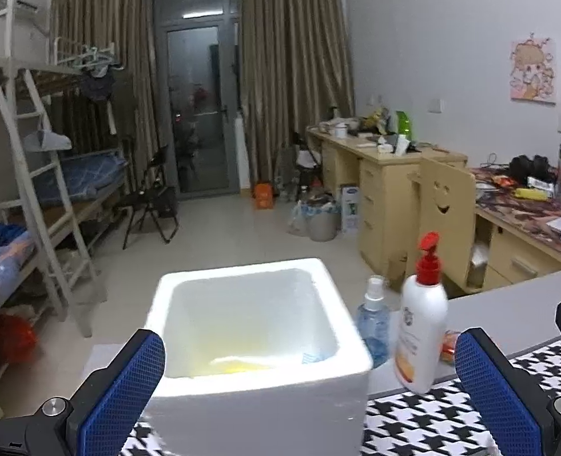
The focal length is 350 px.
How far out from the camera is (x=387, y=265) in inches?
76.97

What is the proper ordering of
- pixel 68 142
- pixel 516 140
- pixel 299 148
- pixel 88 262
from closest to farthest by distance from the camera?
pixel 516 140 < pixel 68 142 < pixel 88 262 < pixel 299 148

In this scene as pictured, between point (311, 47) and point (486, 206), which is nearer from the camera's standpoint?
point (486, 206)

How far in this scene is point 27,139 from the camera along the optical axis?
5.077 ft

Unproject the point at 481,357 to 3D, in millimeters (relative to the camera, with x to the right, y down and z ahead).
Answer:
(58, 38, 85)

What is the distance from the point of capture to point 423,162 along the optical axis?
127.3cm

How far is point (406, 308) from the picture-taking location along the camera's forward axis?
0.366 metres

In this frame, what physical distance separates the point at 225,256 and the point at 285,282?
219.7cm

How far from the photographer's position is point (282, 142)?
12.031ft

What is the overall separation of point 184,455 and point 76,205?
2785 mm

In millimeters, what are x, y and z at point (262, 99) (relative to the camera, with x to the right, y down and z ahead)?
(-200, -1336, 3521)

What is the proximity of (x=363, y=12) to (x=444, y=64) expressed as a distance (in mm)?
1525

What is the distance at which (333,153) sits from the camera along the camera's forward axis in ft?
8.950

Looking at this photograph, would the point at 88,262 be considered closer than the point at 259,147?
Yes

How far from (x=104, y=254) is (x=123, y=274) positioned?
1.634 feet

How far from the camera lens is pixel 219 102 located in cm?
366.0

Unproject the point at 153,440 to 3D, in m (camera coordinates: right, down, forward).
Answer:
(-0.150, 0.241, 0.332)

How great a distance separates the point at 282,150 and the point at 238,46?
130.2 cm

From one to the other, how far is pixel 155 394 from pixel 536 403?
21.9 cm

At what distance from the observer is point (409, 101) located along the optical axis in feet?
7.960

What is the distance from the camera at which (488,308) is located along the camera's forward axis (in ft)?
1.667

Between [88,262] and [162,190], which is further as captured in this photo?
[162,190]

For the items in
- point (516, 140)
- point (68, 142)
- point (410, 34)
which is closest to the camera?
point (516, 140)
